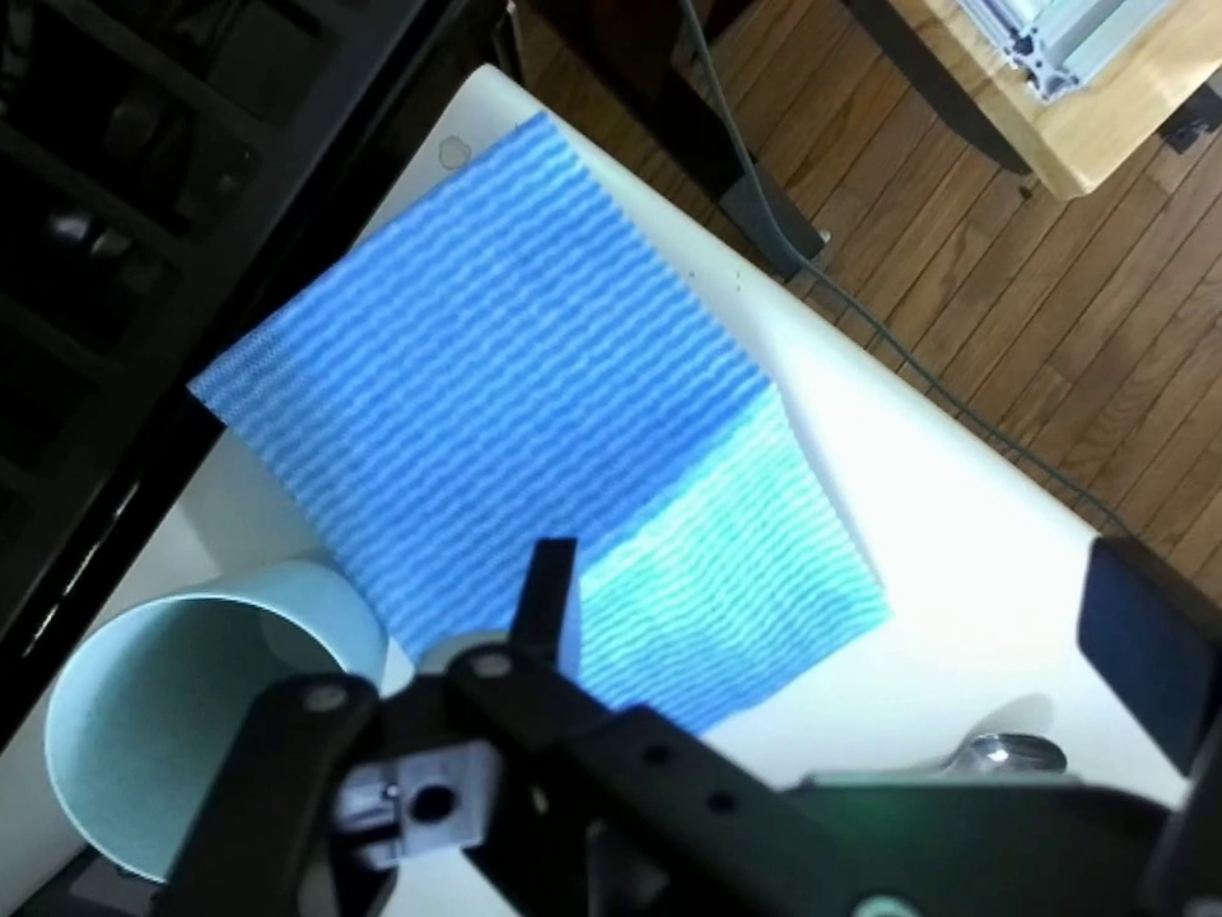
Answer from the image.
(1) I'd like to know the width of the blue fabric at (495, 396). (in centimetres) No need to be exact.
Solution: 16 centimetres
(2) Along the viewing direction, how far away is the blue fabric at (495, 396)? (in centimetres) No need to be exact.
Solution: 34 centimetres
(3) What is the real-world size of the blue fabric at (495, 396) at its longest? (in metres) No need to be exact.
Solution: 0.24 metres
